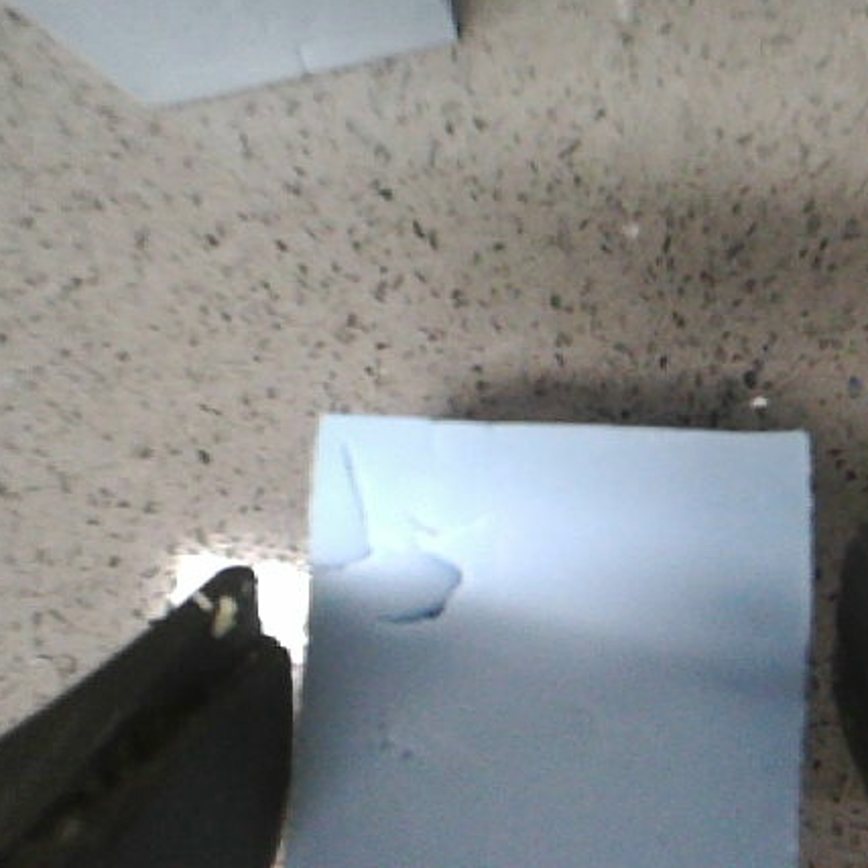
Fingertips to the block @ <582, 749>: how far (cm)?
1.3cm
